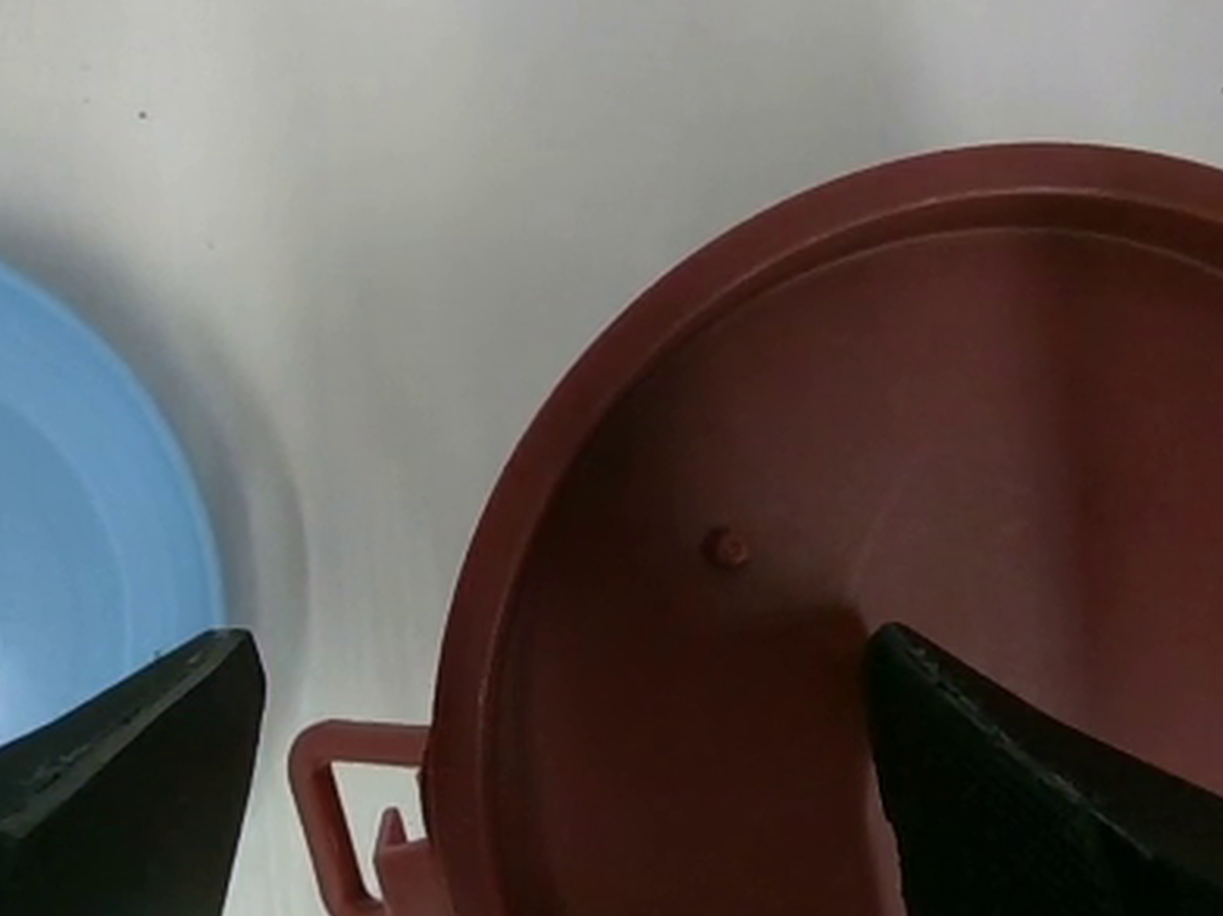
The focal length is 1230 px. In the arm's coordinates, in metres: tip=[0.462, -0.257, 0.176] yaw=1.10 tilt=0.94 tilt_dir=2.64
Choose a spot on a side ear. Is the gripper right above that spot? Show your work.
Side ear: pixel (345, 830)
Spot straight below the gripper: (552, 659)
Error right in the image ≈ -0.036 m
Error up in the image ≈ -0.035 m
Image right, in the arm's axes = (cos(yaw), sin(yaw)) = (cos(1.10), sin(1.10)) = (0.454, 0.891)
Image up, in the arm's axes = (-sin(yaw), cos(yaw)) = (-0.891, 0.454)
Move = error right × image right + error up × image up = -0.036 × (0.454, 0.891) + (-0.035) × (-0.891, 0.454) = (0.015, -0.048) m
Goal = tip + move = (0.462, -0.257) + (0.015, -0.048) = (0.477, -0.305) m
Distance to move = √(0.015² + (-0.048)²) = 0.050 m
Lined up (within 0.02 m)? 0.050 ≥ 0.02, so no
